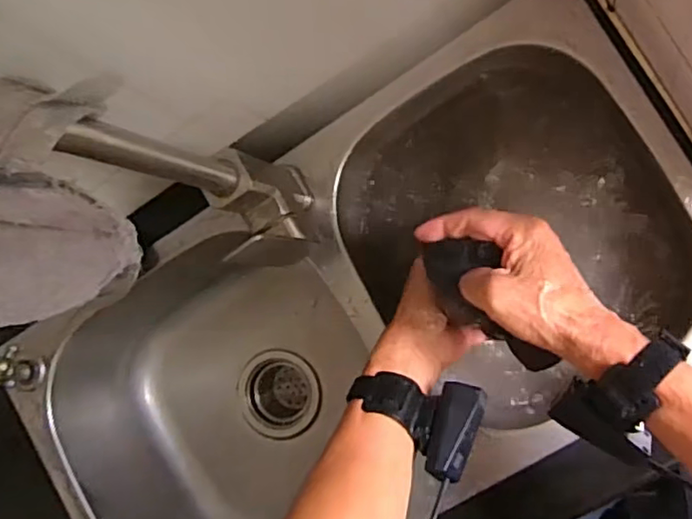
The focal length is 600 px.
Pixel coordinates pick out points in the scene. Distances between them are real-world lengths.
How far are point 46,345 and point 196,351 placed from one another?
0.186 meters

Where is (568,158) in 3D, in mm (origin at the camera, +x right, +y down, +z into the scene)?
(220, -100, 564)

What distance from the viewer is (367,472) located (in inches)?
16.25

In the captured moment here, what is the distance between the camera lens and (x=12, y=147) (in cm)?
31.1

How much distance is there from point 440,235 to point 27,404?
0.522 m

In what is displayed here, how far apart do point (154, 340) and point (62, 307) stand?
407mm

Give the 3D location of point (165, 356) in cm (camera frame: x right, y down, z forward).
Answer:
(-22.7, 12.8, 83.8)

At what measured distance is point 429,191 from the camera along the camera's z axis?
0.650 meters

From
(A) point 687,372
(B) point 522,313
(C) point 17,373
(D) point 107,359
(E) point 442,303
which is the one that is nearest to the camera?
(A) point 687,372

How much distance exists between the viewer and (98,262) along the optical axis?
1.460 ft

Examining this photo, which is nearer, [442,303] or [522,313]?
[522,313]

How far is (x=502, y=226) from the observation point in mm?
405

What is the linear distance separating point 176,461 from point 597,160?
0.631 meters

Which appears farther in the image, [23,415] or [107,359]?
[107,359]

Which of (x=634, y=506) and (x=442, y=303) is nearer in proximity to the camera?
(x=442, y=303)

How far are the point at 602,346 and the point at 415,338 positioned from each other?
167 millimetres

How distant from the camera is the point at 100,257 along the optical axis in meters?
0.444

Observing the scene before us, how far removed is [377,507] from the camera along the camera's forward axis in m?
0.405

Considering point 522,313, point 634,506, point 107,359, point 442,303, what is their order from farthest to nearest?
point 107,359, point 634,506, point 442,303, point 522,313

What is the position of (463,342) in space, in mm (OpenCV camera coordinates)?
(108, 75, 528)

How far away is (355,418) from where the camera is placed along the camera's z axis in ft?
1.447

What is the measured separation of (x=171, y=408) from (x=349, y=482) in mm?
484

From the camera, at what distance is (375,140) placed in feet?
2.112
